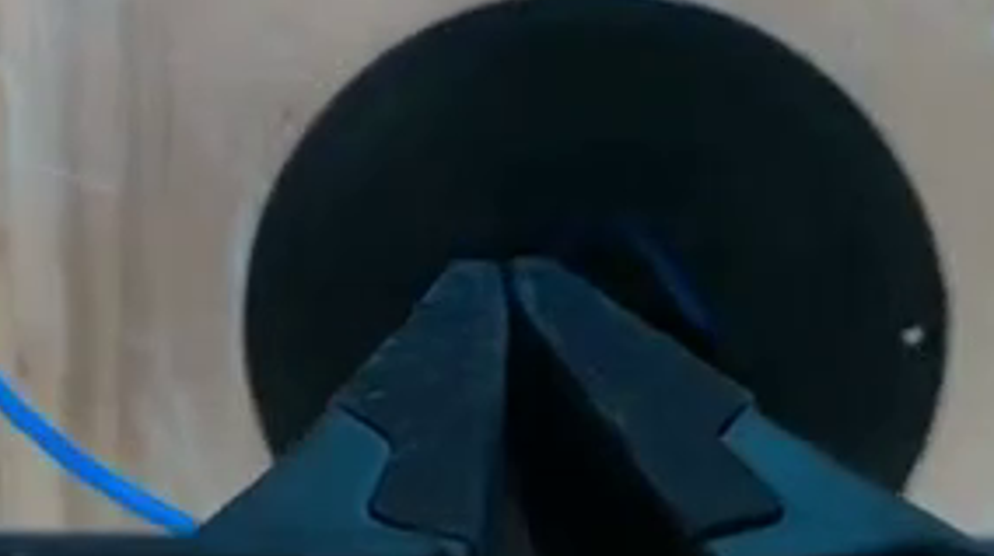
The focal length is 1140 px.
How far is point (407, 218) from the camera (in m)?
0.140
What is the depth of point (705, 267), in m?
0.136
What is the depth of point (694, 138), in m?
0.134
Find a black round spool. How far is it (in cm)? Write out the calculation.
Location: (596, 131)
Endpoints: (265, 211), (932, 249)
Size in the image = √((932 − 265)² + (249 − 211)²) = 668 px
True size ≈ 8.2 cm
Depth = focal length × true size / size in the image = 1140 × 8.2 / 668 = 14.0 cm
